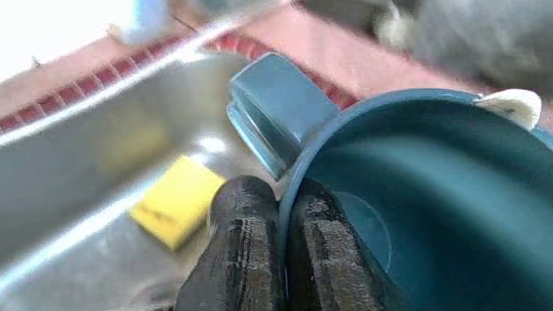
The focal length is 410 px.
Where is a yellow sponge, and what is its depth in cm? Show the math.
Location: (173, 208)
Endpoints: (150, 233), (207, 170)
Size in pixels = sqrt((207 - 150)^2 + (233 - 170)^2) = 85 px
Physical size: about 9.5 cm
Depth = focal length * physical size / size in pixels = 410 * 9.5 / 85 = 45.8 cm
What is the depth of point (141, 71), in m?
0.39
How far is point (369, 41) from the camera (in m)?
0.37
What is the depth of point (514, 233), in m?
0.09
